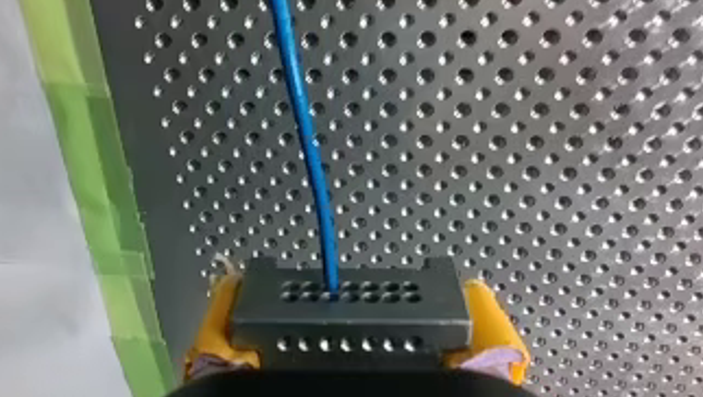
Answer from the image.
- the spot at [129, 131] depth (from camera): 15 inches
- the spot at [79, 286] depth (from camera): 19 inches
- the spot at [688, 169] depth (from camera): 14 inches
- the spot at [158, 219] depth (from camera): 17 inches
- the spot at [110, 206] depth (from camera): 17 inches
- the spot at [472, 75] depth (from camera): 14 inches
